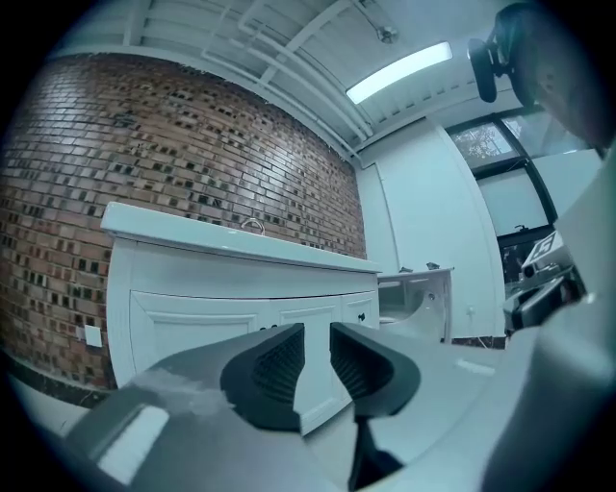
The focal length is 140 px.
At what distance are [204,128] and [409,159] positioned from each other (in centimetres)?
202.8

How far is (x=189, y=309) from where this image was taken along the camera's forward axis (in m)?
0.21

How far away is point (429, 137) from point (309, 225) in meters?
1.83

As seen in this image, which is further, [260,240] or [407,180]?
[407,180]

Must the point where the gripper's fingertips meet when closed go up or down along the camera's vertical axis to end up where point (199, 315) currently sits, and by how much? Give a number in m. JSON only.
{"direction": "down", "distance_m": 0.079}

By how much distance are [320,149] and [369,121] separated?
1.01 meters

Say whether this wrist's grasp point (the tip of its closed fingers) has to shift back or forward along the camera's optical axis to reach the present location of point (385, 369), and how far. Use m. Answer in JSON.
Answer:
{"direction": "back", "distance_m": 0.061}

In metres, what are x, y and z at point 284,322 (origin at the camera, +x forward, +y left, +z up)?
(0.349, 0.069, -0.194)

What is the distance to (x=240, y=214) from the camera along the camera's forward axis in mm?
766

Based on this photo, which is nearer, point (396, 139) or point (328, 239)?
point (328, 239)

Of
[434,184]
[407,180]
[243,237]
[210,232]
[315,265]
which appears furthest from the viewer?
[407,180]

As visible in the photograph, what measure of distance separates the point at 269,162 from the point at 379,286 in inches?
62.82

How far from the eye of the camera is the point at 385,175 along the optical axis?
1614 mm

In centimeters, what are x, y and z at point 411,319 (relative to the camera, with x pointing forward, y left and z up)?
(81.9, -68.7, -49.3)

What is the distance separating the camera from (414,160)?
1347 millimetres

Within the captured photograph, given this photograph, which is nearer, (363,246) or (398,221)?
(398,221)

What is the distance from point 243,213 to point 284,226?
0.28 metres

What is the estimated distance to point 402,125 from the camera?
4.624ft

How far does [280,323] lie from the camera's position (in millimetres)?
341

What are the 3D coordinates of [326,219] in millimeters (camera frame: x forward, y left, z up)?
(1286, -142, 254)

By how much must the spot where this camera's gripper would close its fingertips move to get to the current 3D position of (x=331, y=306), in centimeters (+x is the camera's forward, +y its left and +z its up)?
(36.9, -6.3, -14.9)

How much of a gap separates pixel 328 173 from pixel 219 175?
1116mm

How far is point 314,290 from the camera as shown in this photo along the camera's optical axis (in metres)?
0.44

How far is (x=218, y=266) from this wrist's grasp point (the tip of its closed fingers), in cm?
25.9

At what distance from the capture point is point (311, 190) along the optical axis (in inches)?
48.05

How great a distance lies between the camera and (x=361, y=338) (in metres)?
0.07

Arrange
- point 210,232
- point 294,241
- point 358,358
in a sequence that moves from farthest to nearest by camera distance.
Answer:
1. point 294,241
2. point 210,232
3. point 358,358
